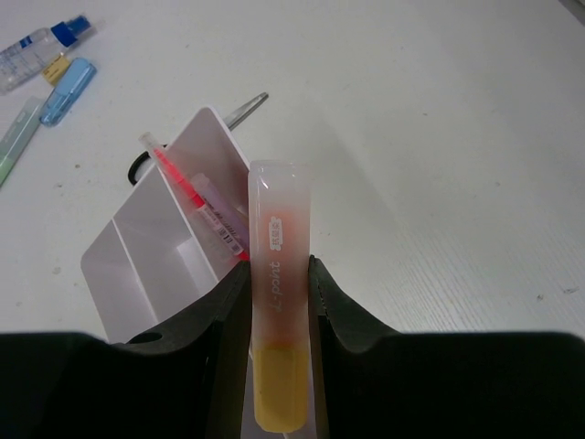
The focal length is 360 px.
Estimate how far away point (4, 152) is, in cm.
37.9
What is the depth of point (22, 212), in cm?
36.8
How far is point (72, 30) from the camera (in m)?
0.403
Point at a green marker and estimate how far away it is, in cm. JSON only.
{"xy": [16, 137], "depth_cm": 38.3}
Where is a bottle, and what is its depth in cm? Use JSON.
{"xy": [27, 57], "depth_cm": 39.6}
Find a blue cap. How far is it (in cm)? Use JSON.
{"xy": [68, 31], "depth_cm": 40.1}
